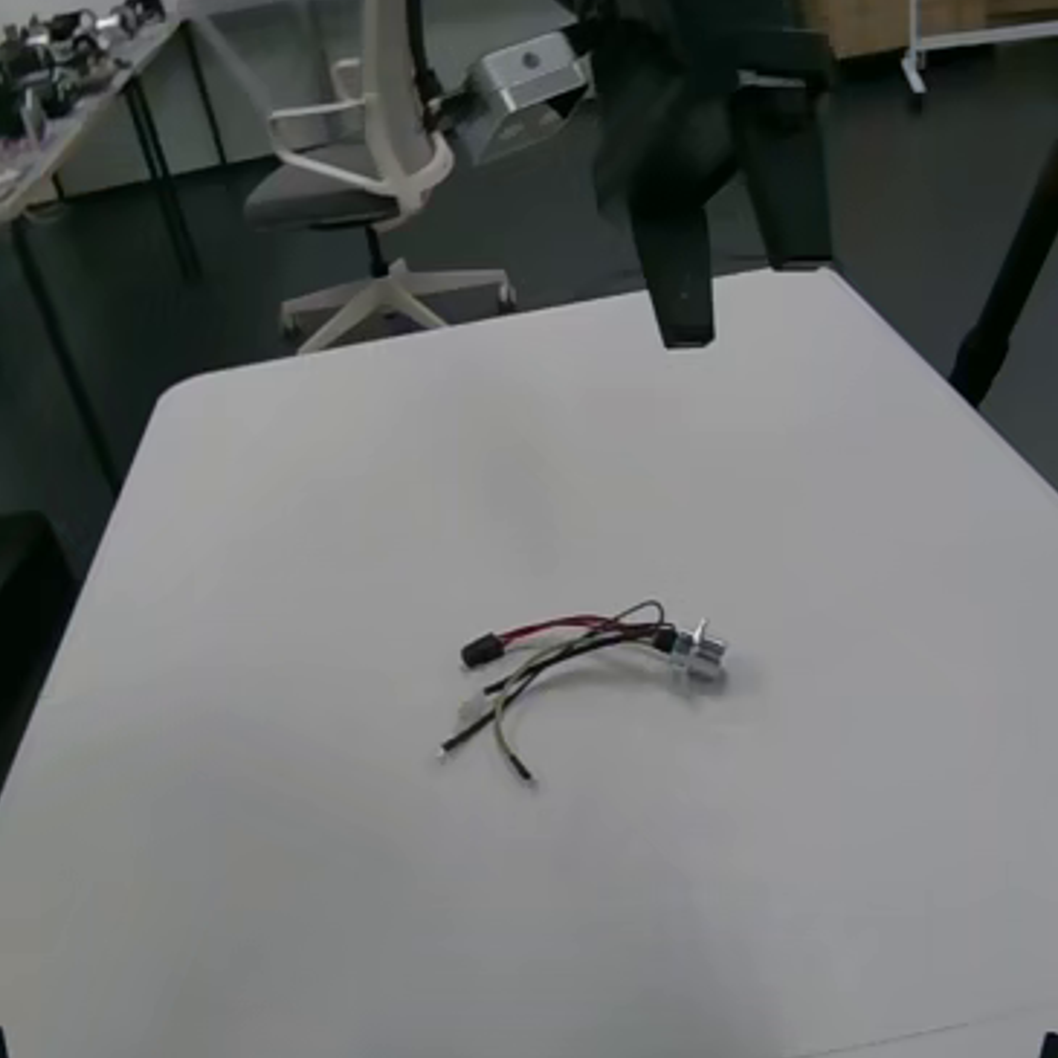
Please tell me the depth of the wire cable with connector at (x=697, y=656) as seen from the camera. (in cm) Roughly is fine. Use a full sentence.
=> Seen from the camera, the wire cable with connector at (x=697, y=656) lies at a depth of 69 cm.
